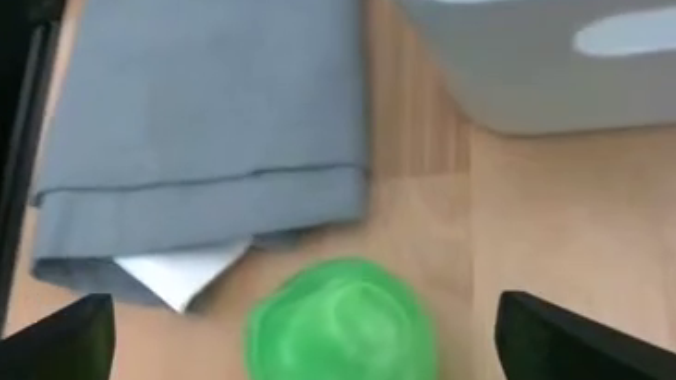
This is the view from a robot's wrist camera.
Q: What is the depth value of pixel x=532, y=377?
A: 0.098 m
Q: Guess how far pixel x=444, y=303 is from the lens.
A: 0.182 m
Q: Estimate the real-world distance between pixel x=386, y=95 and pixel x=144, y=71.
A: 0.094 m
Q: What's the camera's distance to pixel x=386, y=95?
A: 0.210 m
Q: In the actual world, pixel x=567, y=205 is how far from pixel x=161, y=115?
A: 0.139 m
